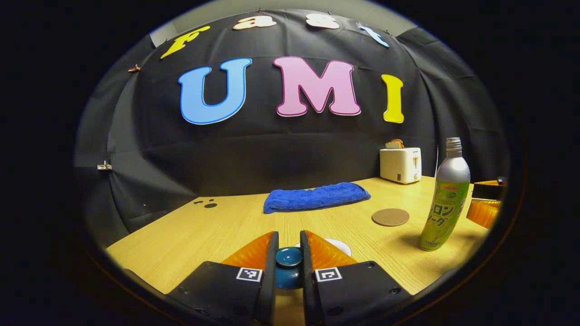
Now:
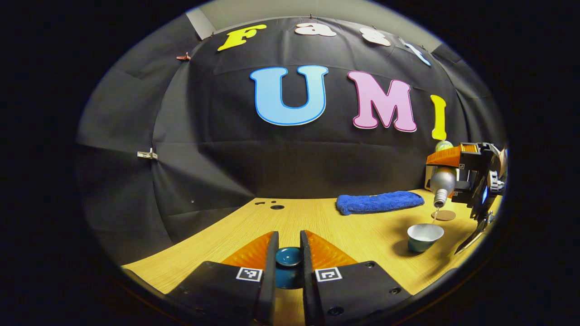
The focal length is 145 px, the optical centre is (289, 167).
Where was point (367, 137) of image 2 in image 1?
[296, 125]
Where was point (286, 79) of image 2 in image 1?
[209, 77]
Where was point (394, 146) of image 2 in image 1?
[333, 133]
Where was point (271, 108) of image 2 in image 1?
[193, 109]
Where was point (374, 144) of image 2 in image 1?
[306, 132]
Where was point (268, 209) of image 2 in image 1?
[201, 208]
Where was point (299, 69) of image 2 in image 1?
[222, 65]
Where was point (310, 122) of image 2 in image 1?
[230, 117]
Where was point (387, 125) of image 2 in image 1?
[319, 109]
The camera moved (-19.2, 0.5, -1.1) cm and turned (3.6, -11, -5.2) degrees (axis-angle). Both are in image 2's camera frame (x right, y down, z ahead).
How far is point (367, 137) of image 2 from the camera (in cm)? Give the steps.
In image 1: (296, 125)
Lens distortion: too large to triangulate
Estimated depth ~ 55.3 cm
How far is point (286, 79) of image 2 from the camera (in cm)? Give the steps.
In image 1: (209, 77)
Lens distortion: too large to triangulate
Estimated depth ~ 51.5 cm
